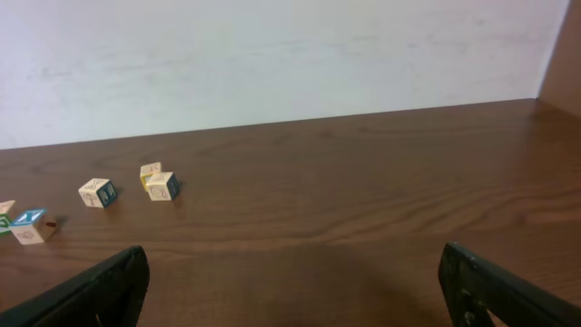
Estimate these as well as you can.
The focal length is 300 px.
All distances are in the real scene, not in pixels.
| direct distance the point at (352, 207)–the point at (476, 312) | 29.0 centimeters. |
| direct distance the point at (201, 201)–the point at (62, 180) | 26.6 centimeters. |
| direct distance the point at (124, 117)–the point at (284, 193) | 41.1 centimeters. |
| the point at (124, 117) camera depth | 60.5 centimeters. |
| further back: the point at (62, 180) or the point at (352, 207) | The point at (62, 180). |
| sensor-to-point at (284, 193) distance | 40.4 centimeters. |
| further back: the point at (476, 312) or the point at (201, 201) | The point at (201, 201). |
